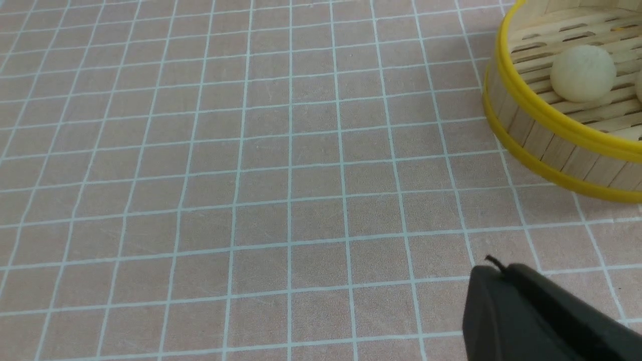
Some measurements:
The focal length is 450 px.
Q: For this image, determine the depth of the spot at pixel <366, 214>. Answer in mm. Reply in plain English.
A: Seen from the camera, the spot at pixel <366, 214> lies at a depth of 387 millimetres.
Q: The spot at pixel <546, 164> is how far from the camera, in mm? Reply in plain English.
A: The spot at pixel <546, 164> is at a depth of 384 millimetres.
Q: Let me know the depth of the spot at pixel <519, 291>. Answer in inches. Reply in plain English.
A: The spot at pixel <519, 291> has a depth from the camera of 4.0 inches.
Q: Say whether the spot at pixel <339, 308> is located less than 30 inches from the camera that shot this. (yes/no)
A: yes
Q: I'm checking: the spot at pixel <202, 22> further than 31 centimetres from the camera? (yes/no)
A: yes
